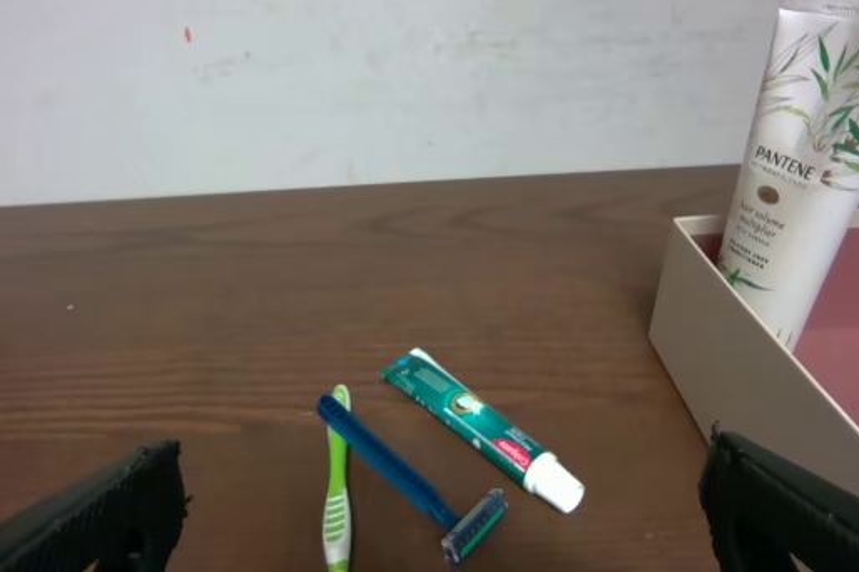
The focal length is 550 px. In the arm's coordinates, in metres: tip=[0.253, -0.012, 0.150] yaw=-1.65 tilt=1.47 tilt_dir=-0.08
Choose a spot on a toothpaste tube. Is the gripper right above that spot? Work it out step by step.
Toothpaste tube: at (530, 464)
Where the gripper would land: below the picture
Offset right in the picture ≈ 0.047 m
Offset up in the picture ≈ 0.114 m
Picture right, in the arm's axes = (cos(yaw), sin(yaw)) = (cos(-1.65), sin(-1.65)) = (-0.079, -0.997)
Picture up, in the arm's axes = (-sin(yaw), cos(yaw)) = (0.997, -0.079)
Move = offset right · picture right + offset up · picture up = 0.047 · (-0.079, -0.997) + 0.114 · (0.997, -0.079) = (0.110, -0.056) m
Target = tip + move = (0.253, -0.012) + (0.110, -0.056) = (0.363, -0.068) m
Distance to move = √(0.110² + (-0.056)²) = 0.123 m
Lined up (within 0.02 m)? 0.123 ≥ 0.02, so no
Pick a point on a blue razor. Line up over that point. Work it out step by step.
Blue razor: at (467, 529)
Where the gripper would land: below the picture
Offset right in the picture ≈ 0.014 m
Offset up in the picture ≈ 0.083 m
Picture right, in the arm's axes = (cos(yaw), sin(yaw)) = (cos(-1.65), sin(-1.65)) = (-0.079, -0.997)
Picture up, in the arm's axes = (-sin(yaw), cos(yaw)) = (0.997, -0.079)
Move = offset right · picture right + offset up · picture up = 0.014 · (-0.079, -0.997) + 0.083 · (0.997, -0.079) = (0.082, -0.021) m
Target = tip + move = (0.253, -0.012) + (0.082, -0.021) = (0.335, -0.033) m
Distance to move = √(0.082² + (-0.021)²) = 0.085 m
Lined up already (within 0.02 m)? 0.085 ≥ 0.02, so no
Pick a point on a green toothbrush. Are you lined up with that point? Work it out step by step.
Green toothbrush: at (336, 510)
Where the gripper would land: below the picture
Offset right in the picture ≈ -0.045 m
Offset up in the picture ≈ 0.091 m
Picture right, in the arm's axes = (cos(yaw), sin(yaw)) = (cos(-1.65), sin(-1.65)) = (-0.079, -0.997)
Picture up, in the arm's axes = (-sin(yaw), cos(yaw)) = (0.997, -0.079)
Move = offset right · picture right + offset up · picture up = -0.045 · (-0.079, -0.997) + 0.091 · (0.997, -0.079) = (0.094, 0.038) m
Target = tip + move = (0.253, -0.012) + (0.094, 0.038) = (0.347, 0.026) m
Distance to move = √(0.094² + 0.038²) = 0.101 m
Lined up (within 0.02 m)? 0.101 ≥ 0.02, so no
